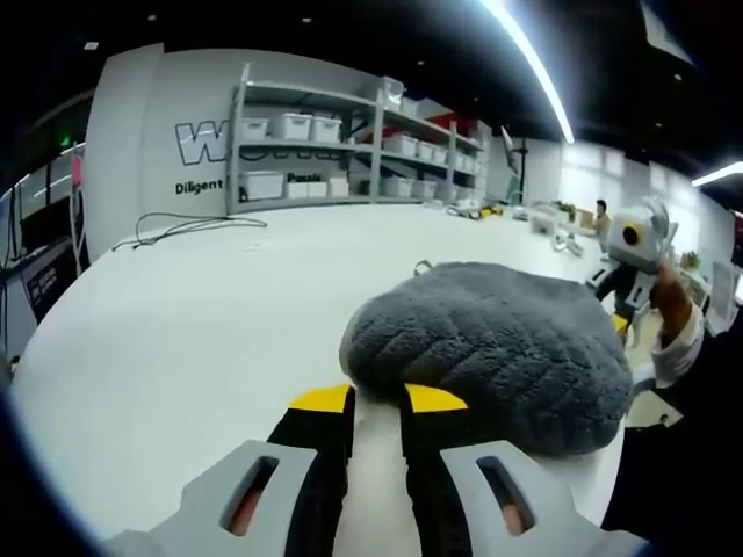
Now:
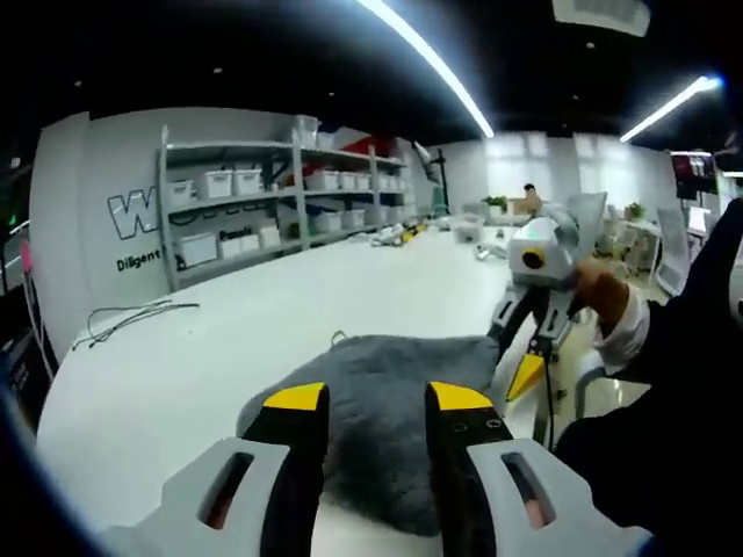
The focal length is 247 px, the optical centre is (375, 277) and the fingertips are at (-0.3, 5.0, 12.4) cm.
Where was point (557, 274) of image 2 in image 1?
[648, 256]
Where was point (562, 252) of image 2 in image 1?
[654, 238]
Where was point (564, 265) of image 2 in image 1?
[654, 249]
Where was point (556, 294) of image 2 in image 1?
[642, 274]
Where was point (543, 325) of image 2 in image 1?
[629, 297]
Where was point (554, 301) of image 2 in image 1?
[639, 280]
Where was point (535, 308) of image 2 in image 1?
[619, 286]
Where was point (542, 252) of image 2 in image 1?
[640, 230]
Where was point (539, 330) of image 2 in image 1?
[623, 301]
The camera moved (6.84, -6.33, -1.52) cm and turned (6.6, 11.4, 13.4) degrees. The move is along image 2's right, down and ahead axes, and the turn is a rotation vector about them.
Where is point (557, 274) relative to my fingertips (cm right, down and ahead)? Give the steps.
Same point in image 1: (648, 256)
Lens distortion: too large to triangulate
Estimated depth ≈ 19.9 cm
Right of the camera ≈ 18.3 cm
Down from the camera ≈ -0.3 cm
Offset = (right, down, depth) - fingertips = (18.3, -0.3, 19.9) - (-0.3, 5.0, 12.4) = (18.6, -5.3, 7.5) cm
Between the fingers? no
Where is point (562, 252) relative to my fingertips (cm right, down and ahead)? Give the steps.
Same point in image 1: (654, 238)
Lens distortion: too large to triangulate
Estimated depth ≈ 18.7 cm
Right of the camera ≈ 18.0 cm
Down from the camera ≈ -2.5 cm
Offset = (right, down, depth) - fingertips = (18.0, -2.5, 18.7) - (-0.3, 5.0, 12.4) = (18.3, -7.5, 6.3) cm
Between the fingers? no
